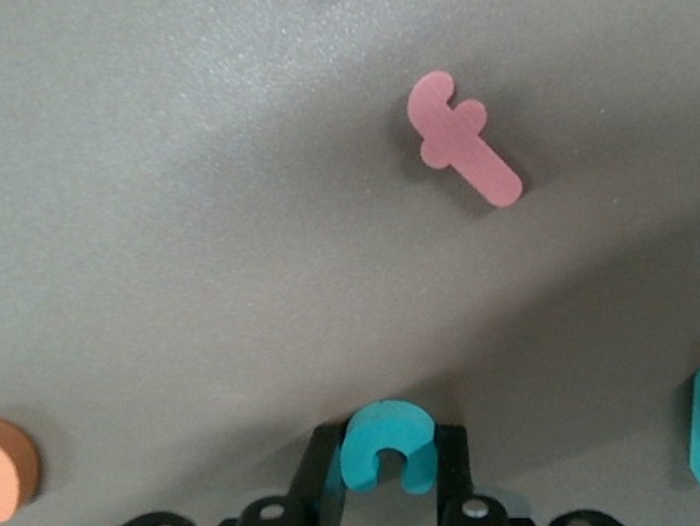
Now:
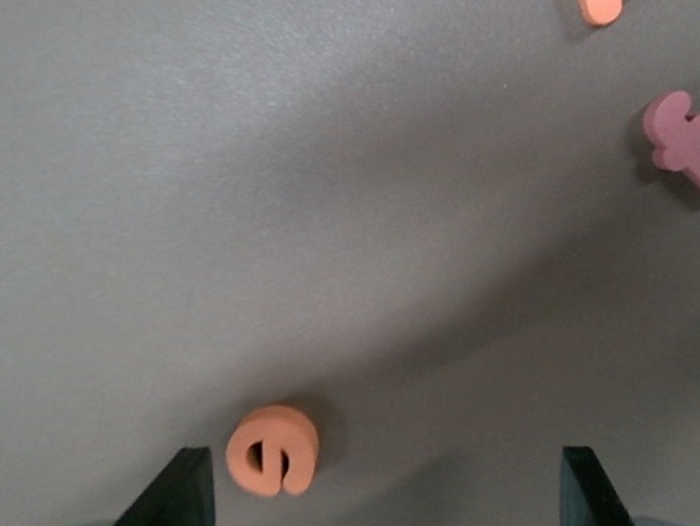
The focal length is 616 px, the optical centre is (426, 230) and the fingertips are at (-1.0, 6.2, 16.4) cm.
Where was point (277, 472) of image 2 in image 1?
out of view
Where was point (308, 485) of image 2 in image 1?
[11, 515]
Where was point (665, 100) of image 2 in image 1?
[422, 82]
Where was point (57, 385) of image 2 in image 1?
out of view
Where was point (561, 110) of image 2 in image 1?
[309, 86]
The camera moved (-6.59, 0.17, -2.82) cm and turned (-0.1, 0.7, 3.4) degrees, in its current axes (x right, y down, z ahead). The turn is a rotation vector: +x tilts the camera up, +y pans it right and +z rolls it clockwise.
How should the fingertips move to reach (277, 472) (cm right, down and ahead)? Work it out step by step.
Match in image 1: out of view, so can't triangulate
Estimated depth ≈ 17.7 cm
Right of the camera = (x - centre x) · depth / focal length = (277 - 426) · 17.7 / 616 = -4.3 cm
Down from the camera = (y - centre y) · depth / focal length = (472 - 230) · 17.7 / 616 = 7.0 cm
Offset = (right, down, depth) - fingertips = (-4.3, 7.0, 17.7) - (-1.0, 6.2, 16.4) = (-3.3, 0.8, 1.3) cm
Between the fingers? maybe
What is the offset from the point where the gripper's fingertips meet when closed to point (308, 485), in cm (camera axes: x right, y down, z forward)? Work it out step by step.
Match in image 1: (11, 515)
Lens distortion: small
With the camera's turn undone = (11, 515) rotated by (0.1, -0.7, -3.4) degrees = (18, 541)
Disparity in x = 18 - 308 = -290 px
Pixels from centre = 18 - 426 = -408 px
Depth = (focal length · move right - pixels from centre · move ahead) / disparity = (616 · (-6.59) - (-408) · (-2.82)) / (-290) = (-4059.44 - 1150.56) / (-290) = -5210 / (-290) = 18.0 cm
Right of the camera = (x - centre x) · depth / focal length = (308 - 426) · 18.0 / 616 = -3.4 cm
Down from the camera = (y - centre y) · depth / focal length = (485 - 230) · 18.0 / 616 = 7.5 cm
Offset = (right, down, depth) - fingertips = (-3.4, 7.5, 18.0) - (-1.0, 6.2, 16.4) = (-2.4, 1.3, 1.6) cm
Between the fingers? maybe
